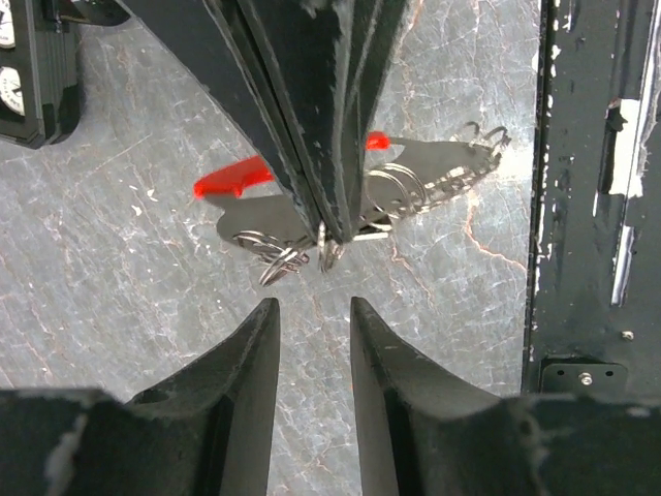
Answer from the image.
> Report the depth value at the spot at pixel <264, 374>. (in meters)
about 0.102 meters
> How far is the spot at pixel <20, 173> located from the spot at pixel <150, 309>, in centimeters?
about 18.3 centimeters
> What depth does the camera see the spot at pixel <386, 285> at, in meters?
about 0.412 meters
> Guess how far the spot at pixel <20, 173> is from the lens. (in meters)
about 0.424 meters
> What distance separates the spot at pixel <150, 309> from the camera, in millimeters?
about 470 millimeters
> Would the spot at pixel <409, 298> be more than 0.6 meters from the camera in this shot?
no
